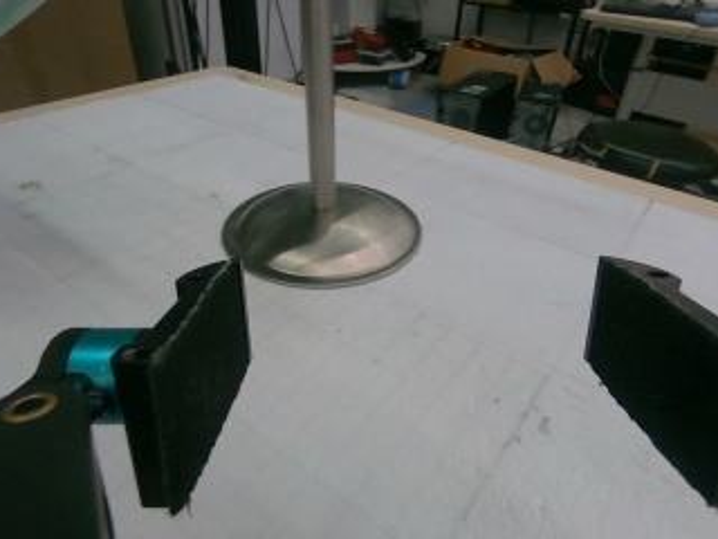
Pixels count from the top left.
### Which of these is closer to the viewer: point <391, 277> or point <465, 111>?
point <391, 277>

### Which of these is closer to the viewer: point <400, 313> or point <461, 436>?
point <461, 436>

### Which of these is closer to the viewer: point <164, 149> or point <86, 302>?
point <86, 302>

